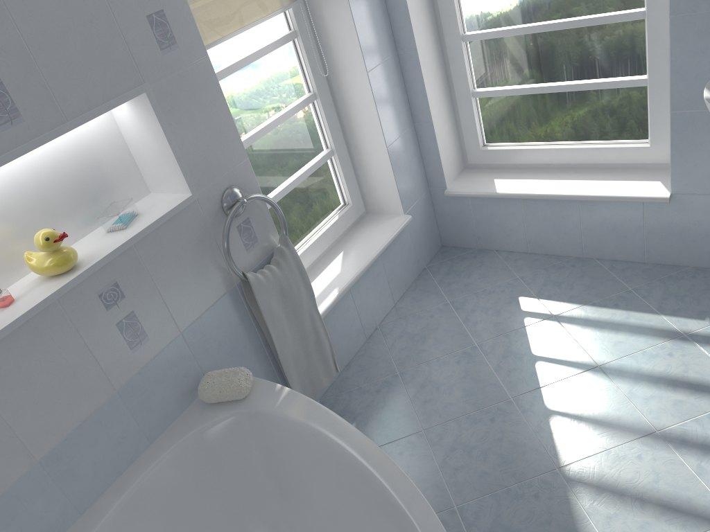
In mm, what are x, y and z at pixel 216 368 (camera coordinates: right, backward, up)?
(-446, -1981, -332)

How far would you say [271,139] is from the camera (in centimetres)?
237

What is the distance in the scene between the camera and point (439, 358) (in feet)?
8.03

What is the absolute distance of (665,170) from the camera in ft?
8.28

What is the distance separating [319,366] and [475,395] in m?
0.58

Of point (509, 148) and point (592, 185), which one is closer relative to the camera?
point (592, 185)

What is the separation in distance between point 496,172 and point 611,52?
0.74m

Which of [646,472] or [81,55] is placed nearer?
[81,55]

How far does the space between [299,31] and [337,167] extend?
0.59 metres

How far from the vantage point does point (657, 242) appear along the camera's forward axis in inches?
99.1

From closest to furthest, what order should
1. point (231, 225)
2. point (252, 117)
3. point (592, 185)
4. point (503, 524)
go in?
point (503, 524) < point (231, 225) < point (252, 117) < point (592, 185)

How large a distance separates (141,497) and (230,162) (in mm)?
1017

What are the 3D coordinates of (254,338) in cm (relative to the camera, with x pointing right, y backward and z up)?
(-35, -211, -25)

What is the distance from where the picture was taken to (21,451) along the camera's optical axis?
149 centimetres

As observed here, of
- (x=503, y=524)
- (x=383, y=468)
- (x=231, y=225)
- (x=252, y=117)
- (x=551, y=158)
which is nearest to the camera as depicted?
(x=383, y=468)

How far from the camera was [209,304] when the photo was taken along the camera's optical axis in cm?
193

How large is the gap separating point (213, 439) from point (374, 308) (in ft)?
3.50

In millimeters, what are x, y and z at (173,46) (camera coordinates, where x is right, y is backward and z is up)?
(-511, -1734, 619)

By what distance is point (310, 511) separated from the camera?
5.87 feet

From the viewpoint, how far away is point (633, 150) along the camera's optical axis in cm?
255

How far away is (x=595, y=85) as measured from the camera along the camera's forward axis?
98.2 inches

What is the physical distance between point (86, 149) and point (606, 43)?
1928mm

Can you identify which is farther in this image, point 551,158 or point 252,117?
point 551,158
